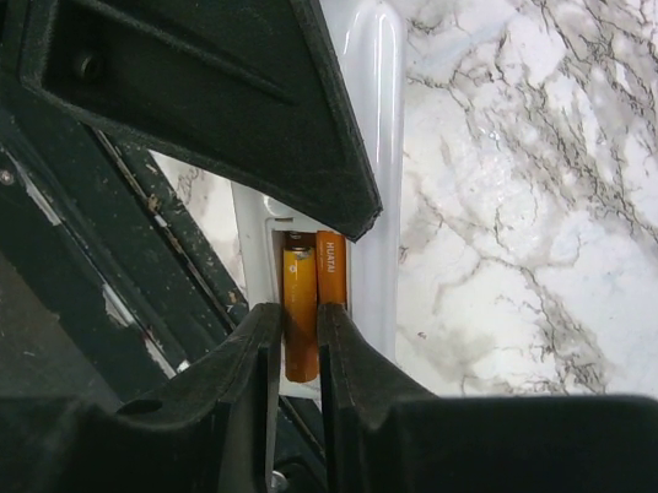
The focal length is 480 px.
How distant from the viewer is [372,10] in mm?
109

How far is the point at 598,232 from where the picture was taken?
0.336 meters

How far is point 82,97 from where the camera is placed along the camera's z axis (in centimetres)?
10.3

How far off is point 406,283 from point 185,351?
0.190 metres

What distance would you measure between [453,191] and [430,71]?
8.1 cm

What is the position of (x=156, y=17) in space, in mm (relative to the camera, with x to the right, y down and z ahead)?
(-36, -47, 98)

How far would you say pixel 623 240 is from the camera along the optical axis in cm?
33.7

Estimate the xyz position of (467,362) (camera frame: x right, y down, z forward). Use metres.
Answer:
(0.108, 0.091, 0.379)

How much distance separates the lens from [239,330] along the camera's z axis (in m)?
0.113

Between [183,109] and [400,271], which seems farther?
[400,271]

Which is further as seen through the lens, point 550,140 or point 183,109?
point 550,140

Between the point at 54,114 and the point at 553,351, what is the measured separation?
0.410 metres

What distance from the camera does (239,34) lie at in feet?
0.329

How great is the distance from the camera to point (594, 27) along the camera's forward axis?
295 millimetres

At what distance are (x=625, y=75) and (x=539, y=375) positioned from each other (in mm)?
223

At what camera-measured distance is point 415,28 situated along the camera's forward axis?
30.3 cm

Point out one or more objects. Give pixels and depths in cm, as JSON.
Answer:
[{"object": "remote control", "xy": [375, 134], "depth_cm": 12.1}]

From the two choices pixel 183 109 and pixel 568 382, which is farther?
pixel 568 382
